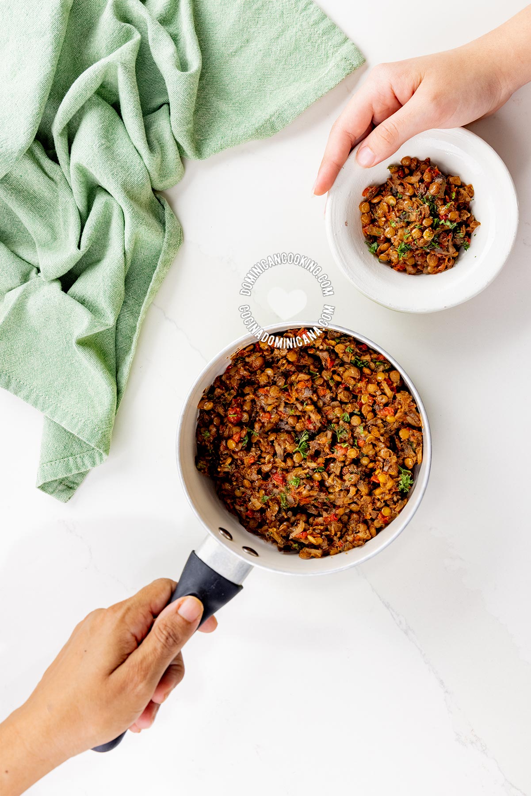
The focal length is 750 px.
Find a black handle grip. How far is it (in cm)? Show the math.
Location: (204, 592)
Edges: (105, 750), (213, 570)
Size in the image = √((213 - 105)² + (750 - 570)²) = 210 px
Physical size ≈ 13.3 cm
Distance = focal length · physical size / size in the image = 750 · 13.3 / 210 = 47.5 cm
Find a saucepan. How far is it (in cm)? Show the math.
Location: (243, 545)
Edges: (96, 749), (395, 361)
Size in the image = √((395 - 96)² + (749 - 361)²) = 490 px
Physical size ≈ 32.2 cm
Distance = focal length · physical size / size in the image = 750 · 32.2 / 490 = 49.3 cm
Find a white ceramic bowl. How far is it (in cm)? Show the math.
Location: (467, 264)
Edges: (341, 269), (512, 180)
Size in the image = √((512 - 341)² + (269 - 180)²) = 193 px
Physical size ≈ 13.3 cm
Distance = focal length · physical size / size in the image = 750 · 13.3 / 193 = 51.7 cm
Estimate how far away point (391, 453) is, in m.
0.51
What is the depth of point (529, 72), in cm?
52.2
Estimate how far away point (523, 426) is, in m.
0.56
